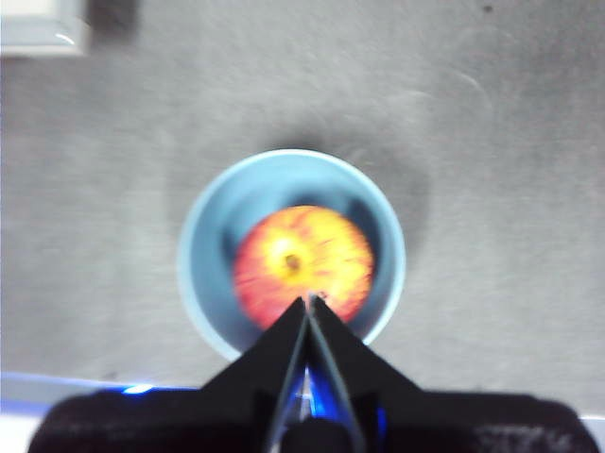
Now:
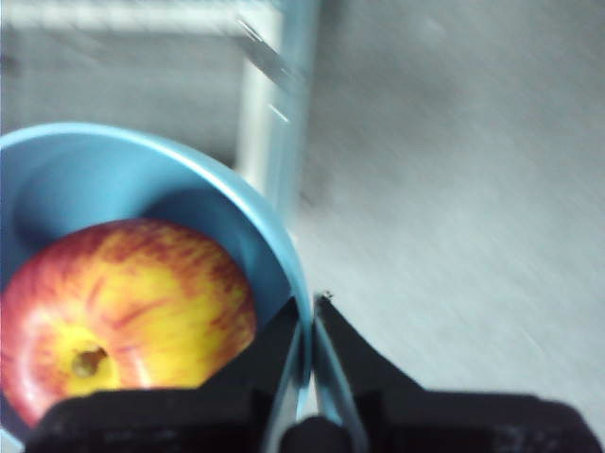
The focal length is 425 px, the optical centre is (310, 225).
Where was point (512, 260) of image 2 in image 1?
[297, 51]
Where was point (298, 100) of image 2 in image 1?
out of view
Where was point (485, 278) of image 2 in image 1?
[276, 71]
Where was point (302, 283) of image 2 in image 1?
moved
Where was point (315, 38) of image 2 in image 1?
out of view
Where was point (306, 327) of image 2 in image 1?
on the gripper
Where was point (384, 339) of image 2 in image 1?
[196, 142]
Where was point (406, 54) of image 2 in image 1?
out of view
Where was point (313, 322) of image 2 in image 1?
on the gripper
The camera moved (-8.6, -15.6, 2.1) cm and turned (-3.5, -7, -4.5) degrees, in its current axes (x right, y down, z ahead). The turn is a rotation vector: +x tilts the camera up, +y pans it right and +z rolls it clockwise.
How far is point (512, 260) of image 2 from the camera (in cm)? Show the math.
Same point in image 1: (297, 51)
Lens distortion: small
Without the rotation = (297, 51) rotated by (3.5, 7, 4.5) degrees = (365, 20)
Disparity in y = 20 - 260 = -240 px
Pixels from centre = 20 - 225 = -205 px
Depth = (focal length · move down - pixels from centre · move ahead) / disparity = (425 · (-15.6) - (-205) · 2.1) / (-240) = (-6630 - (-430.5)) / (-240) = -6199.5 / (-240) = 25.8 cm
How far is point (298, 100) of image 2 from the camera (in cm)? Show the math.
Same point in image 1: out of view, so can't triangulate
Estimated depth ≈ 28.7 cm
